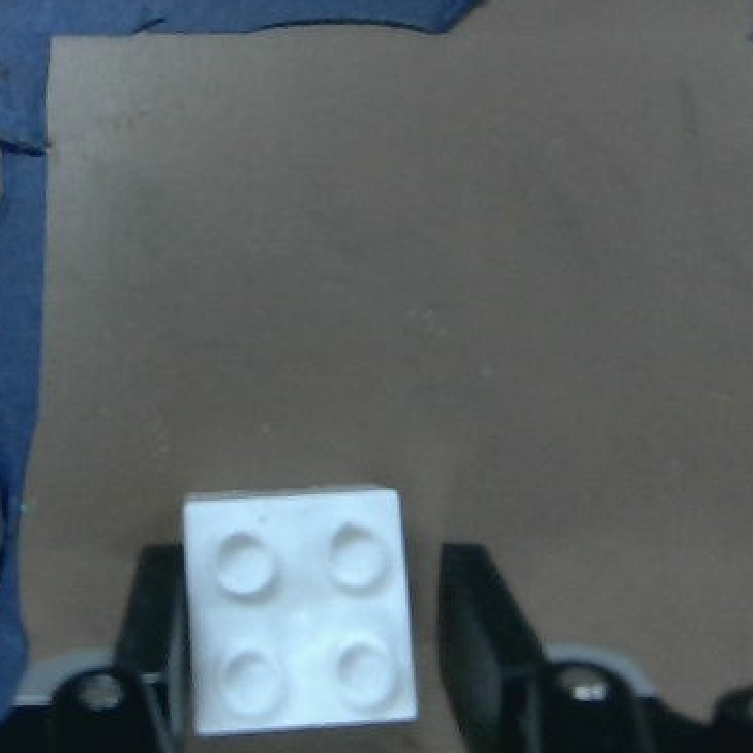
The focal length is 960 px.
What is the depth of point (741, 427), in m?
0.17
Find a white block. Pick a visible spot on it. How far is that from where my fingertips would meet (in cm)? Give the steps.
Where the fingertips would meet: at (312, 603), depth ≈ 16.0 cm
White block: at (294, 571), depth ≈ 13.7 cm
Ahead = object depth − fingertip depth = 13.7 − 16.0 = -2.3 cm
Right of the fingertips ≈ -0.4 cm
Down from the fingertips ≈ -1.3 cm
Distance = √(ahead² + right² + down²) = √((-2.3)² + (-0.4)² + (-1.3)²) = 2.7 cm
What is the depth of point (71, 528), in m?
0.16
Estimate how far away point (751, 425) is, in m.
0.17
